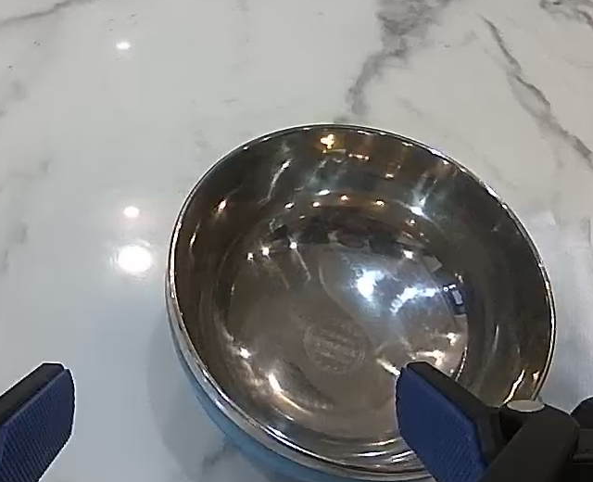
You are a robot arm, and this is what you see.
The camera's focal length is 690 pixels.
Please report how much more distance separates the camera from pixel (348, 298) than from pixel (507, 455). A rough figure will do. Say it as you would aloud. sixteen centimetres
Judge whether pixel (119, 435) lies more than 20 centimetres away from the camera. Return a boolean. true
depth of pixel (92, 356)
A rough figure will do. Say it as you would aloud. twenty-six centimetres
Does the camera see pixel (311, 177) at a greater distance than pixel (510, 428)? Return a boolean. true
Depth to pixel (318, 410), please. A rough figure will do. Say it as you would aloud. twenty-three centimetres
Now find how far pixel (311, 177) is from pixel (510, 428). A rough figure will do. Say it as you would aloud. sixteen centimetres
